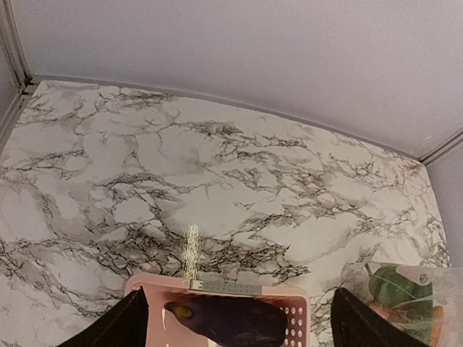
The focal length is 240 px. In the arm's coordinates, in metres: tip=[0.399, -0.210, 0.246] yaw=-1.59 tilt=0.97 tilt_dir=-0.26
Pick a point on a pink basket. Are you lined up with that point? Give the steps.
Pink basket: pixel (166, 332)
Spot straight below the gripper: (184, 300)
Error right in the picture ≈ -0.018 m
Error up in the picture ≈ -0.045 m
Picture right, in the arm's axes = (cos(yaw), sin(yaw)) = (cos(-1.59), sin(-1.59)) = (-0.019, -1.000)
Picture up, in the arm's axes = (-sin(yaw), cos(yaw)) = (1.000, -0.019)
Move = error right * picture right + error up * picture up = -0.018 * (-0.019, -1.000) + (-0.045) * (1.000, -0.019) = (-0.045, 0.019) m
New position = tip + move = (0.399, -0.210) + (-0.045, 0.019) = (0.354, -0.191) m
Length of the move = sqrt((-0.045)^2 + 0.019^2) = 0.049 m
Lined up (within 0.02 m)? 0.049 >= 0.02, so no
